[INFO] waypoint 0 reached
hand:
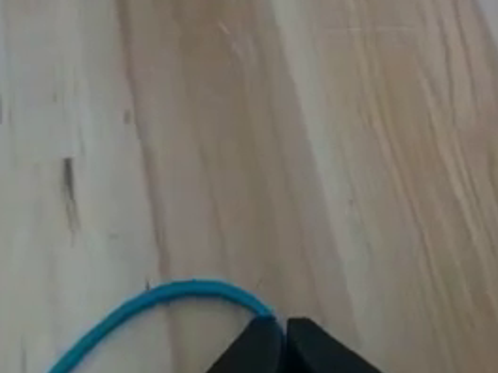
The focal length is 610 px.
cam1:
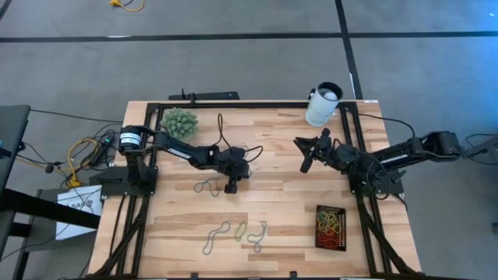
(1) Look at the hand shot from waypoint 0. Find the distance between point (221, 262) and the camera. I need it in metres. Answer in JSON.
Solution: {"answer_m": 0.108}
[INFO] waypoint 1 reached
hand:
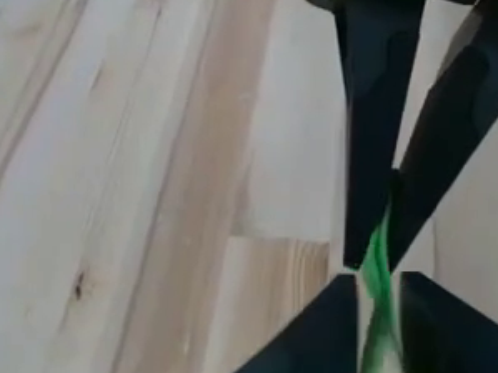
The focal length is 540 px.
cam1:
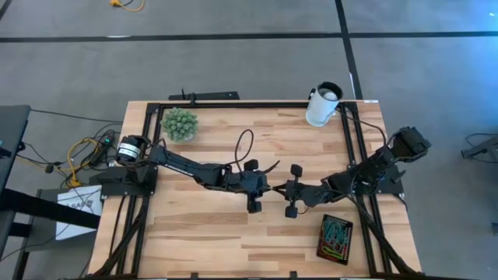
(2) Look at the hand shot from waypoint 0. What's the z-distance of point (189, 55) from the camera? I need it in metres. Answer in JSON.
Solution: {"answer_m": 0.125}
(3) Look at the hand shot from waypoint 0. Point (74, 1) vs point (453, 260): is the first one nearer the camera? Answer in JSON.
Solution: {"answer": false}
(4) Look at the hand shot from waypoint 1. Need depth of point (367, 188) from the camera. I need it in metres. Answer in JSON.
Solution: {"answer_m": 0.113}
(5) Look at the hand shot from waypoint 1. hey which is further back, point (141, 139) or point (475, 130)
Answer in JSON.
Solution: {"answer": "point (141, 139)"}
